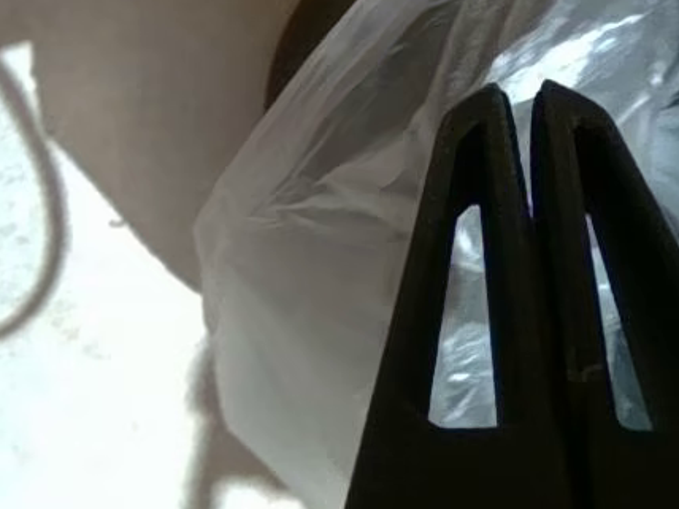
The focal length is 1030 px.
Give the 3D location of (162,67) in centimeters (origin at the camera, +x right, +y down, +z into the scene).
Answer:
(-7.5, -8.0, 44.3)

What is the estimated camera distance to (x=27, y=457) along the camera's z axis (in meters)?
0.47

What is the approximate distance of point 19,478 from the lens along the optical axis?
0.47m

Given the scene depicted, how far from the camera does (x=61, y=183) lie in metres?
0.45

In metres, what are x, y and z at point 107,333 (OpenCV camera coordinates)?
(-0.101, 0.034, 0.468)

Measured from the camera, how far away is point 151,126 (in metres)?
0.45

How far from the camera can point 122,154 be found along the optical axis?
44.8cm

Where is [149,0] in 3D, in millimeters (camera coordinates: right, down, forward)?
(-80, -107, 434)

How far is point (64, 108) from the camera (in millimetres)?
437

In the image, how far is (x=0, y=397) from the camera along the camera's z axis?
46.2cm

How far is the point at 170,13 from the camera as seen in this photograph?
0.44 m

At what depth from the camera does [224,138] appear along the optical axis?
459 mm
